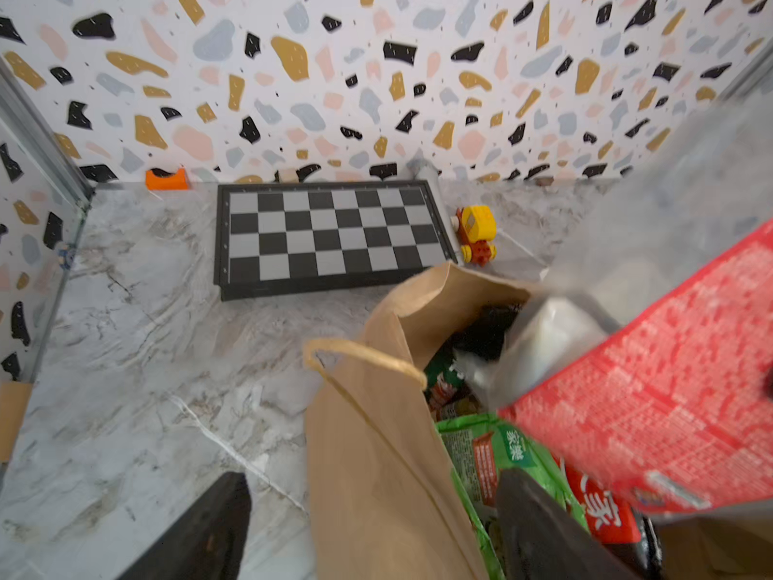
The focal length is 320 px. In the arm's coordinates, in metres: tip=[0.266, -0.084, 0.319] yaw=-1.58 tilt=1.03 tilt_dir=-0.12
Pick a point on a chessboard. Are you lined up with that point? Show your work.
Chessboard: at (301, 236)
Spot straight below the gripper: (327, 506)
Error right in the picture ~ -0.063 m
Error up in the picture ~ 0.322 m
Picture right, in the arm's axes = (cos(yaw), sin(yaw)) = (cos(-1.58), sin(-1.58)) = (-0.009, -1.000)
Picture up, in the arm's axes = (-sin(yaw), cos(yaw)) = (1.000, -0.009)
Move = error right * picture right + error up * picture up = -0.063 * (-0.009, -1.000) + 0.322 * (1.000, -0.009) = (0.323, 0.060) m
New position = tip + move = (0.266, -0.084) + (0.323, 0.060) = (0.589, -0.024) m
Distance to move = sqrt(0.323**2 + 0.060**2) = 0.329 m
Lined up (within 0.02 m)? 0.329 >= 0.02, so no
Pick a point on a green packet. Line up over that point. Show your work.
Green packet: at (488, 448)
Spot straight below the gripper: (327, 506)
Error right in the picture ~ 0.111 m
Error up in the picture ~ 0.032 m
Picture right, in the arm's axes = (cos(yaw), sin(yaw)) = (cos(-1.58), sin(-1.58)) = (-0.009, -1.000)
Picture up, in the arm's axes = (-sin(yaw), cos(yaw)) = (1.000, -0.009)
Move = error right * picture right + error up * picture up = 0.111 * (-0.009, -1.000) + 0.032 * (1.000, -0.009) = (0.031, -0.111) m
New position = tip + move = (0.266, -0.084) + (0.031, -0.111) = (0.297, -0.195) m
Distance to move = sqrt(0.031**2 + (-0.111)**2) = 0.115 m
Lined up before moving (within 0.02 m)? 0.115 >= 0.02, so no
